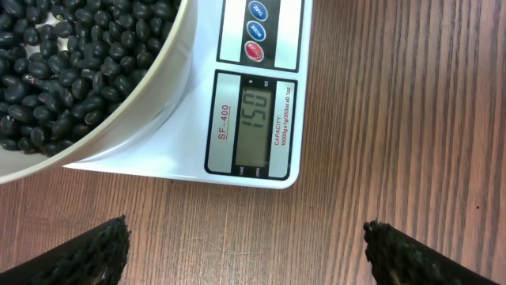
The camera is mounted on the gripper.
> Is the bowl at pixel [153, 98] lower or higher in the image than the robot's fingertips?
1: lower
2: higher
2
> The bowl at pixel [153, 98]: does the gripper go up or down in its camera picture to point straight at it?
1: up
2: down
1
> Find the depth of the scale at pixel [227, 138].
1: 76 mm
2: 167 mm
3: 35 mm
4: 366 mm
2
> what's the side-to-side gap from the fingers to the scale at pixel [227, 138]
Left 17 mm.
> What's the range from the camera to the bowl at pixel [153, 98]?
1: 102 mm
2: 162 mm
1
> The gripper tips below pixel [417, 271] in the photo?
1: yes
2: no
2
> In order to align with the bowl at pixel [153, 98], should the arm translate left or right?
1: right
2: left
2
